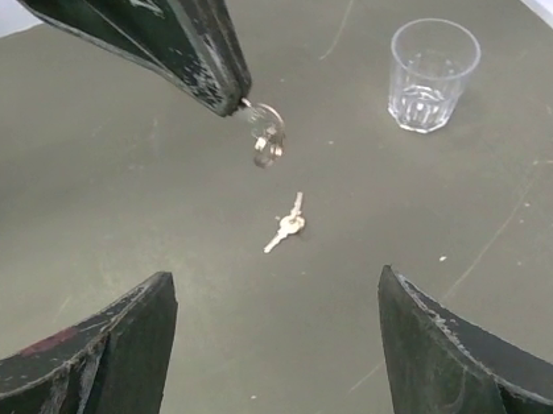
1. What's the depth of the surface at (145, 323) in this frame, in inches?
approx. 4.5 inches
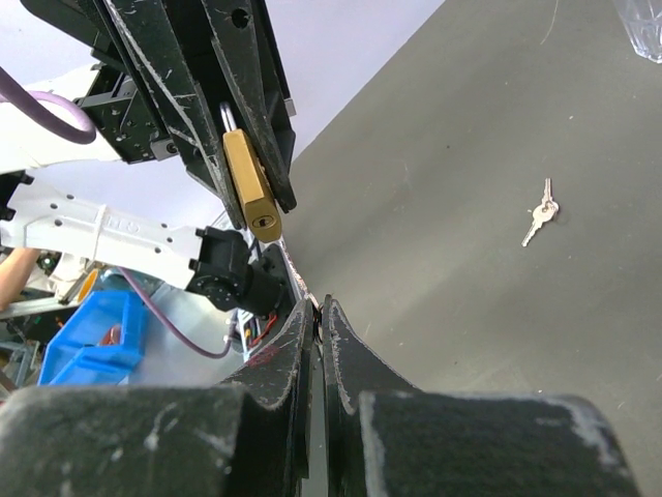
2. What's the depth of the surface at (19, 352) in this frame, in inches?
approx. 123.7 inches
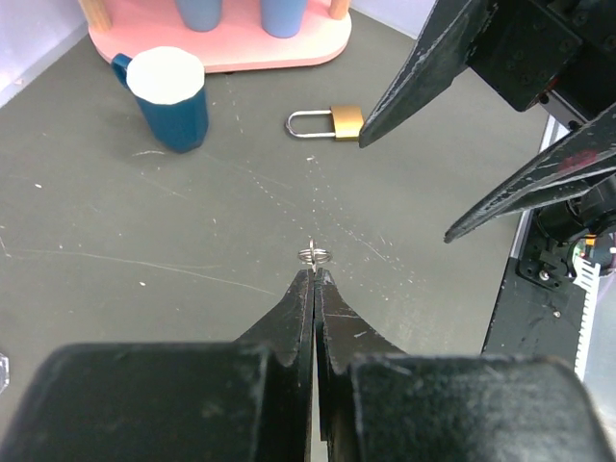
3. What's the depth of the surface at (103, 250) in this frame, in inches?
approx. 17.5 inches
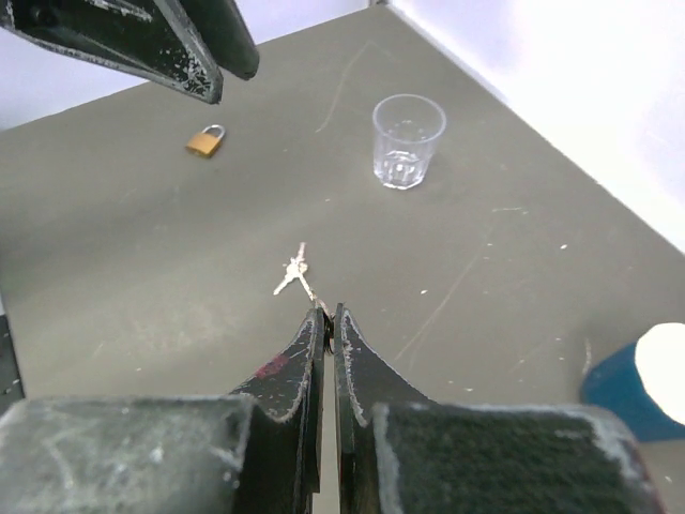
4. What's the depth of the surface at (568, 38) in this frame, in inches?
approx. 21.3 inches
